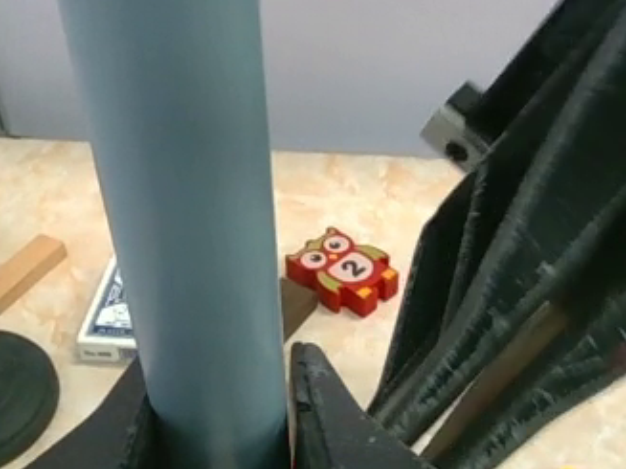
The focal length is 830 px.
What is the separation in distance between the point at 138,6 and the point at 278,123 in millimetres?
705

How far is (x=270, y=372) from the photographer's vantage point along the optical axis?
4.16 inches

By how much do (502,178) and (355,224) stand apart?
0.457 m

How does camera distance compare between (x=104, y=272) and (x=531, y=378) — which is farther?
(x=104, y=272)

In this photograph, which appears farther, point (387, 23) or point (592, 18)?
point (387, 23)

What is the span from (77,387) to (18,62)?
0.393 metres

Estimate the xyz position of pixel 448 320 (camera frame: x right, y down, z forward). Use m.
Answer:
(0.026, 0.017, 0.163)

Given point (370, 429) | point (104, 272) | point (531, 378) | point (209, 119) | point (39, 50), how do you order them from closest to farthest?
point (209, 119)
point (370, 429)
point (531, 378)
point (104, 272)
point (39, 50)

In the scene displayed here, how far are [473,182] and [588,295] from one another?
0.051m

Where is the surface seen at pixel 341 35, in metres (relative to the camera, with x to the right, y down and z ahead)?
(0.022, -0.168, 0.711)

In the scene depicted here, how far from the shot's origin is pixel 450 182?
67.6 centimetres

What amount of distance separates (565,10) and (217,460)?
10.8 centimetres

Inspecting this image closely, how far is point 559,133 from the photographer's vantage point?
0.145 metres

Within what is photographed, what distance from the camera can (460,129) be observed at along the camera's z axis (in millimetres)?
201

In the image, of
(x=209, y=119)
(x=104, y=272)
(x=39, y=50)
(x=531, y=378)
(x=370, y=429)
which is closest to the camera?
(x=209, y=119)

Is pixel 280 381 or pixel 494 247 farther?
pixel 494 247

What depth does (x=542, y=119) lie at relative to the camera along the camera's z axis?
170 mm

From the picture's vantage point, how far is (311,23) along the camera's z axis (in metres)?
0.710

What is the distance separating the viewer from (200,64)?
3.01 inches

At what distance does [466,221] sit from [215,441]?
90 mm

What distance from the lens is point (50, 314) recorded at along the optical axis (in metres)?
0.565

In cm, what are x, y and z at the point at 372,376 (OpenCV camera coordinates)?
(3.5, 8.8, 51.7)

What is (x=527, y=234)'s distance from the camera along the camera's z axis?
0.481 feet
